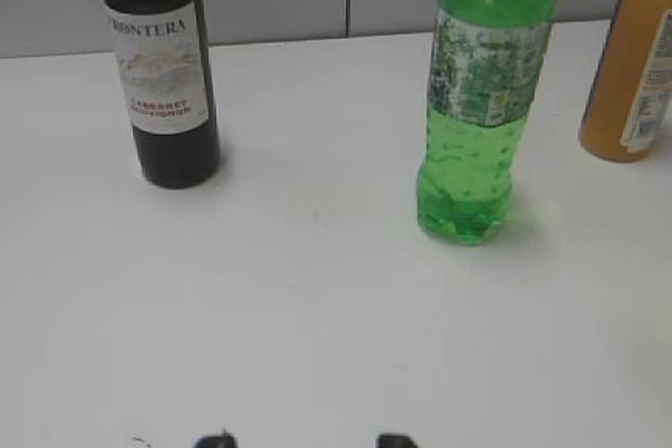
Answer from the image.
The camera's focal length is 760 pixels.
Question: Would the white label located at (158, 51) be too wide for fingers opened to 40 millimetres? (Y/N)
Answer: Y.

Question: Centring the white label horizontally in the frame: does it need to travel right or left?
Answer: Right.

